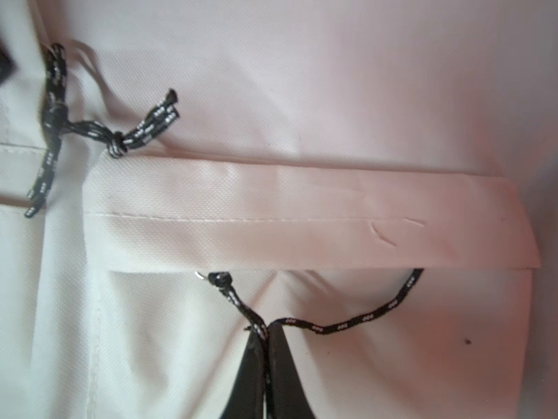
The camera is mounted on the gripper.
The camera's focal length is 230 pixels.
(1) Which is the far one, the spot at (124,266) or the spot at (314,333)? Format: JSON
Solution: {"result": "spot at (314,333)"}
(2) Give the depth of the spot at (77,142) relative to the camera. In inches, please. Format: JSON
Solution: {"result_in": 4}
(3) Give me the range from the camera to the spot at (9,125). In inches, please. Format: JSON
Solution: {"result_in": 3}
